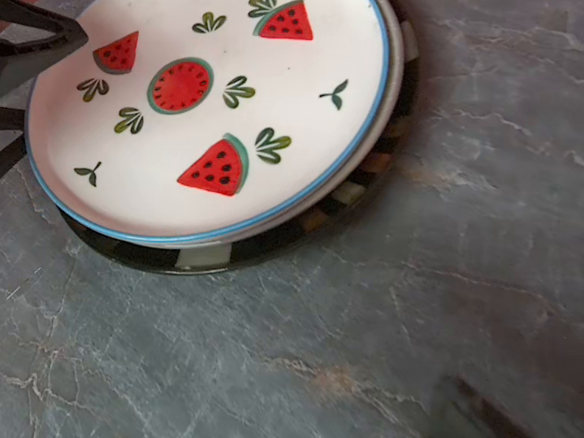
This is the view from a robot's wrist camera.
Prompt: What depth would a depth sensor at the camera report for the spot at (175, 327) in mm?
Response: 250 millimetres.

Prompt: What depth would a depth sensor at the camera report for the dark-rimmed plate near (189, 257) in mm?
Response: 234 millimetres.

Prompt: What depth would a depth sensor at the camera report for the white plate near (394, 75) in mm?
Response: 247 millimetres.

Prompt: What depth would a depth sensor at the camera report for the watermelon-print plate near (204, 91) in mm?
Response: 276 millimetres.

Prompt: What depth would a depth sensor at the camera report for the spot at (50, 297) in mm?
Response: 268 millimetres.

Prompt: What depth would a depth sensor at the camera report for the spot at (341, 243) in mm?
Response: 255 millimetres.

Prompt: I want to know how far the spot at (49, 378) is from the camera. Measure in mm.
Response: 249 millimetres.

Prompt: is the camera less than 340 millimetres away from the spot at (166, 176)
Response: Yes.

